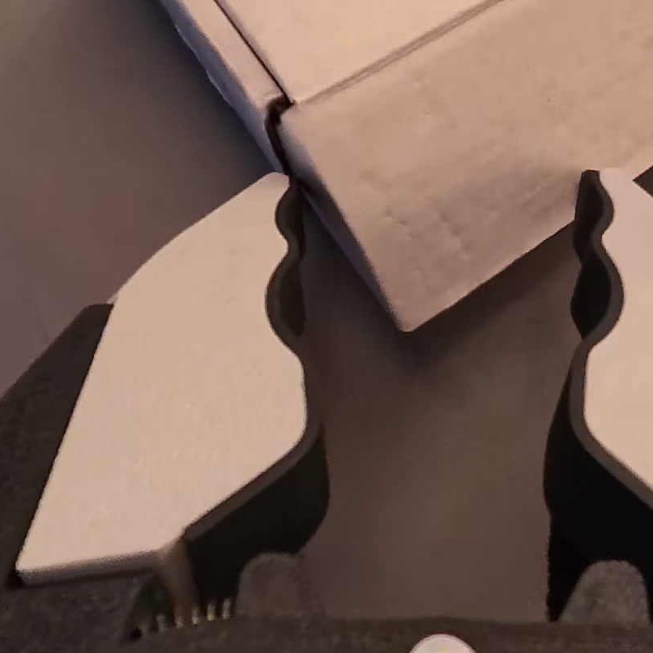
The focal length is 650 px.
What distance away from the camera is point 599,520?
0.232 ft

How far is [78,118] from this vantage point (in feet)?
0.582

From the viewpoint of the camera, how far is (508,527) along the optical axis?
0.496 ft

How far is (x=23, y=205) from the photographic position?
6.88 inches

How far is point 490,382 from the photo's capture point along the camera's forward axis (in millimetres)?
157

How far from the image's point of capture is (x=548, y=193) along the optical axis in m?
0.131

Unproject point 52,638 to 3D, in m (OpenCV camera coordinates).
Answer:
(-0.022, 0.025, 0.065)

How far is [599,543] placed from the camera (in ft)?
0.237

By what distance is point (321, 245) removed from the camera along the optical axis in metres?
0.166

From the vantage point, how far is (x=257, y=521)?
2.91 inches
